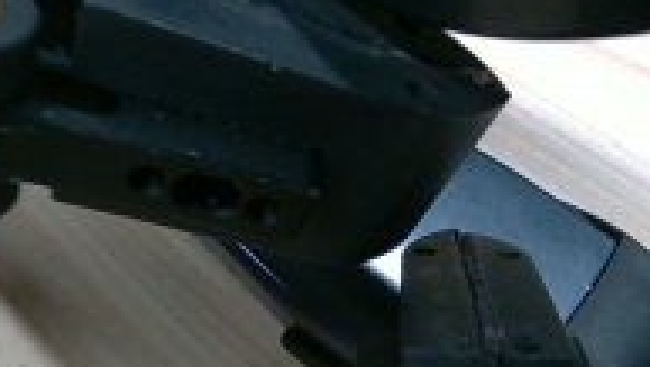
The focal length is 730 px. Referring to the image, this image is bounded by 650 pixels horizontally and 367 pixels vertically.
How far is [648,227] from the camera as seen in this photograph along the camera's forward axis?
0.452 ft

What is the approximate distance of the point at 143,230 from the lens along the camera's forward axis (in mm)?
152

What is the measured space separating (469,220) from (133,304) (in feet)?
0.222

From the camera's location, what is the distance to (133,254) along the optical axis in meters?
0.148

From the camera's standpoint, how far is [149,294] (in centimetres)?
14.1

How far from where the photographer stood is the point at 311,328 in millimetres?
126

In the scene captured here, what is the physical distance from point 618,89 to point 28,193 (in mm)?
131

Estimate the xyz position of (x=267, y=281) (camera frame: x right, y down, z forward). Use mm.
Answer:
(-10, 18, 131)

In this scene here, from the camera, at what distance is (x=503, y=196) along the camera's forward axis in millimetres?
113

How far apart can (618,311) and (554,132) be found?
0.062 metres

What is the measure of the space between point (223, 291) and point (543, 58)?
0.092m

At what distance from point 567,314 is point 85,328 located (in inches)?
3.49

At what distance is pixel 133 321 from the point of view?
0.453 ft

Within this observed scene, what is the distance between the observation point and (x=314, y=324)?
124mm

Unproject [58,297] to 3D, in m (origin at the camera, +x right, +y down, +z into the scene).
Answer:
(-0.050, 0.022, 0.144)

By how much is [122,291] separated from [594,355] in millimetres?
90

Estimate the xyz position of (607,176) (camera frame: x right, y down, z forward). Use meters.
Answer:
(0.058, -0.001, 0.147)

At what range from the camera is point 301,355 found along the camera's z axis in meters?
0.128
